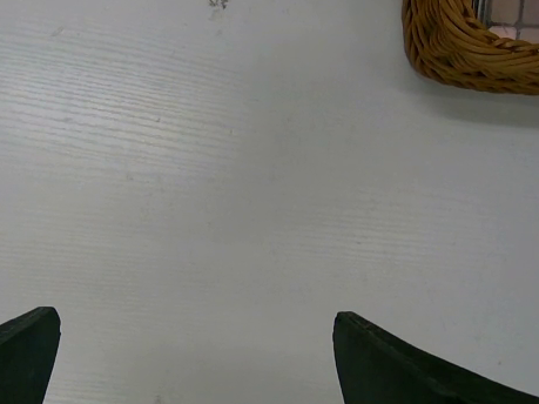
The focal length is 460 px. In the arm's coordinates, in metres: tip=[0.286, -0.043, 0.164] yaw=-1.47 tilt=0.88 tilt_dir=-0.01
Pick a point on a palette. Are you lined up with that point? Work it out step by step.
Palette: at (518, 7)
Spot straight below the gripper: (171, 291)
Error right in the picture ≈ 0.213 m
Error up in the picture ≈ 0.176 m
Picture right, in the arm's axes = (cos(yaw), sin(yaw)) = (cos(-1.47), sin(-1.47)) = (0.101, -0.995)
Picture up, in the arm's axes = (-sin(yaw), cos(yaw)) = (0.995, 0.101)
Move = error right × picture right + error up × picture up = 0.213 × (0.101, -0.995) + 0.176 × (0.995, 0.101) = (0.197, -0.194) m
Target = tip + move = (0.286, -0.043) + (0.197, -0.194) = (0.483, -0.237) m
Distance to move = √(0.197² + (-0.194)²) = 0.276 m
Lined up (within 0.02 m)? 0.276 ≥ 0.02, so no
